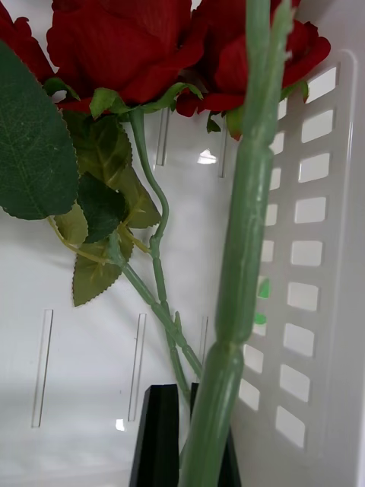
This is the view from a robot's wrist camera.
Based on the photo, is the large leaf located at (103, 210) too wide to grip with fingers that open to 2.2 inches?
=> no
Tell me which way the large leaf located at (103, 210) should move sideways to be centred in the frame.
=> right
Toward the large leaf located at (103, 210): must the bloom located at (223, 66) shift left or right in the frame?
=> left
